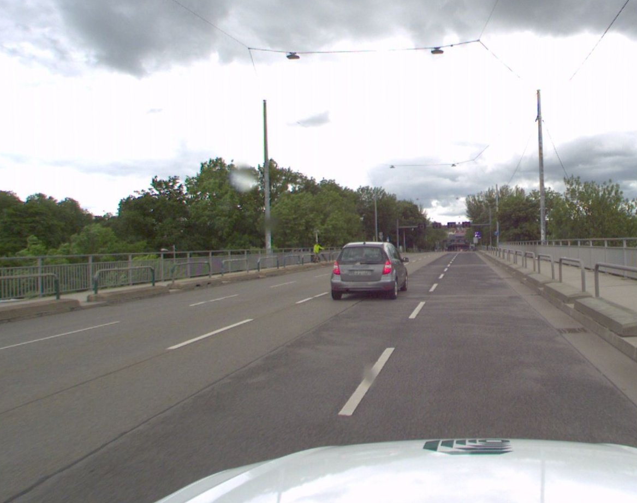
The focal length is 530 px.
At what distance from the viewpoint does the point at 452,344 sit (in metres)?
7.63

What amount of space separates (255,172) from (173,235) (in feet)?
61.1

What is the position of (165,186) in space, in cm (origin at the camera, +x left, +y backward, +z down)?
(1815, -7460, -821)

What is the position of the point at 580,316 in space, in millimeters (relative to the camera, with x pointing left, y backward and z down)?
(-4815, -8985, 1210)

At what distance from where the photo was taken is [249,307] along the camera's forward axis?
45.6 feet

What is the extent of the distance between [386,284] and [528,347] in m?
6.55

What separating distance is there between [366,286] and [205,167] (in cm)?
6417

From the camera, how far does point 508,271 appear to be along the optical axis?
24.6 meters

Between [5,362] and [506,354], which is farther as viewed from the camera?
[5,362]

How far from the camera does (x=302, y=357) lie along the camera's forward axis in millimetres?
7258

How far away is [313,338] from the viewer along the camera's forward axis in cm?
862

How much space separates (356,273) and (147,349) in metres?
6.22

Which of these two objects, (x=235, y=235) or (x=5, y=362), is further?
(x=235, y=235)

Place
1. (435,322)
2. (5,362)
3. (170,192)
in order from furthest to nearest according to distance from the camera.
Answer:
(170,192) → (435,322) → (5,362)

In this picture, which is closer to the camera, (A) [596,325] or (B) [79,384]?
(B) [79,384]

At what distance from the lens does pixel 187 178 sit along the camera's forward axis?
81.4m

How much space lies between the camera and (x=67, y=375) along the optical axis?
23.6 ft

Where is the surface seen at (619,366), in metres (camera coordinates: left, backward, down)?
(-3.48, -5.57, 1.35)

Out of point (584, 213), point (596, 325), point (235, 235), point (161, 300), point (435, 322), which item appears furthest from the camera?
point (235, 235)

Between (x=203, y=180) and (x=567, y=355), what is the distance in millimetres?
72691

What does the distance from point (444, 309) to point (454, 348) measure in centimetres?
453

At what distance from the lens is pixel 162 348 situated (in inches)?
332

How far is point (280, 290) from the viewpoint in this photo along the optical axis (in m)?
19.6
